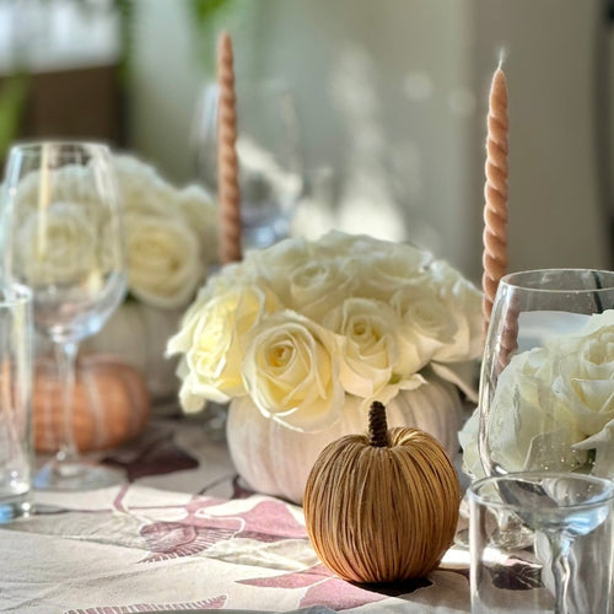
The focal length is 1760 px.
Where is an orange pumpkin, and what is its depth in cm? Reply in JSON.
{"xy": [92, 403], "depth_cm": 136.5}
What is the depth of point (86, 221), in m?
1.312
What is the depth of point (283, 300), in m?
1.201
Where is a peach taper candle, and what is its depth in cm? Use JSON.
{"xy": [496, 195], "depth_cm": 112.7}
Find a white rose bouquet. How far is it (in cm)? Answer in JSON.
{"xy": [324, 328], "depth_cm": 115.5}
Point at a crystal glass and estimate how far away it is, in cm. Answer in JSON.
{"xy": [256, 156], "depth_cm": 167.2}
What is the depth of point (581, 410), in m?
0.975
